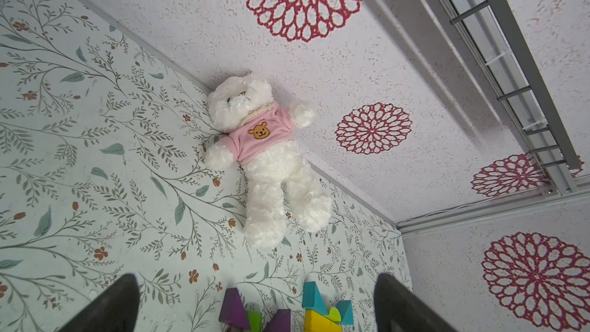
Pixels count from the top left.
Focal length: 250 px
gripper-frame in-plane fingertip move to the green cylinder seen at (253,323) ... 1.0cm to the left, then 30.3cm down
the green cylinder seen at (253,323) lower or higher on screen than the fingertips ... lower
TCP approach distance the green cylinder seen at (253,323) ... 15.6cm
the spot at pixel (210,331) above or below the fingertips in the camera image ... below
